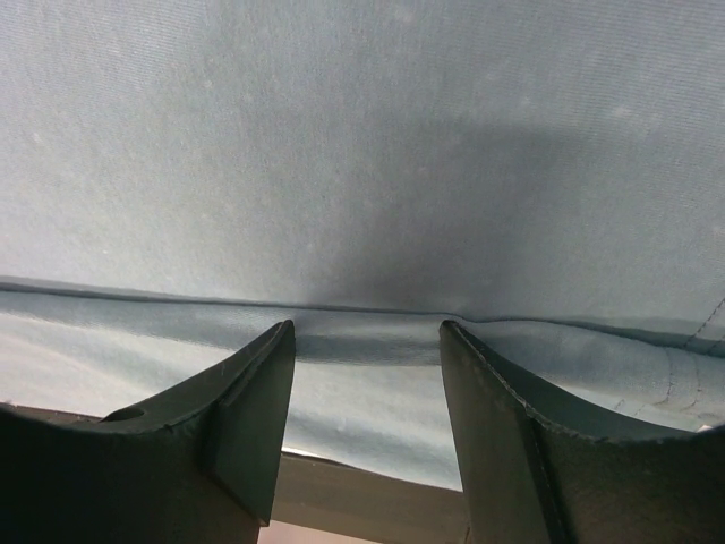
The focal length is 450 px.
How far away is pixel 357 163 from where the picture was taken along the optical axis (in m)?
0.113

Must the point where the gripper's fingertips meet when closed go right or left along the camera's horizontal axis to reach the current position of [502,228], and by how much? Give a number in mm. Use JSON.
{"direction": "right", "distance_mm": 36}

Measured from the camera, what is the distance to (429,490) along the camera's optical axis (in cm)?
24.5

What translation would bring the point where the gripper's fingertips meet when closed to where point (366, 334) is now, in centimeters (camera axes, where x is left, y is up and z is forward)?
(0.0, -0.2, 0.7)

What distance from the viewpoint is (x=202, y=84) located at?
0.349ft

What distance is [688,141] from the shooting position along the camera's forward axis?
92 millimetres

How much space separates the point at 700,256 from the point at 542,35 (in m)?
0.070

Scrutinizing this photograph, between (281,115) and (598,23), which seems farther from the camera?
(281,115)

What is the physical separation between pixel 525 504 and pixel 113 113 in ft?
0.431

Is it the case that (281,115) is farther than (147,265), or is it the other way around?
(147,265)

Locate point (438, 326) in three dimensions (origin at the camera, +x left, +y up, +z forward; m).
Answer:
(-0.022, -0.016, 0.145)

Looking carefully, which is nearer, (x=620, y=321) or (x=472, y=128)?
(x=472, y=128)

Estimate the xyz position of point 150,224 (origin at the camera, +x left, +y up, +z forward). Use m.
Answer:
(0.073, 0.018, 0.145)

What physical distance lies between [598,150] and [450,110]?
34 millimetres

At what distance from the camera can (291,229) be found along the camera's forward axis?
13.3cm

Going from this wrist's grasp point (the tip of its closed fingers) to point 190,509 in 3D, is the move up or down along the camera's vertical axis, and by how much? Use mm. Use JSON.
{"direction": "down", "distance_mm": 17}

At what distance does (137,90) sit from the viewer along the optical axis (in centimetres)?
11.1

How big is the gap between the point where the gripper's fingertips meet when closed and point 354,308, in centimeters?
1.1

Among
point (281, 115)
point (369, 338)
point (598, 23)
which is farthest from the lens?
point (369, 338)

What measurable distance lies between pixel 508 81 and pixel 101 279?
0.534ft

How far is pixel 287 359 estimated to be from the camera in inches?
5.32

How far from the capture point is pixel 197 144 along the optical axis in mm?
119

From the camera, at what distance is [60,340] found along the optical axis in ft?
0.698

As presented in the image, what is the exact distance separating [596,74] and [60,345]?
246mm

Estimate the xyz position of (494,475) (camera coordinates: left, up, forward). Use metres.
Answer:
(-0.024, -0.038, 0.086)

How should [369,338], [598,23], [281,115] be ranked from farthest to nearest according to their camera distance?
[369,338] > [281,115] > [598,23]

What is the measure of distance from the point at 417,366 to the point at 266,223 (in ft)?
0.244
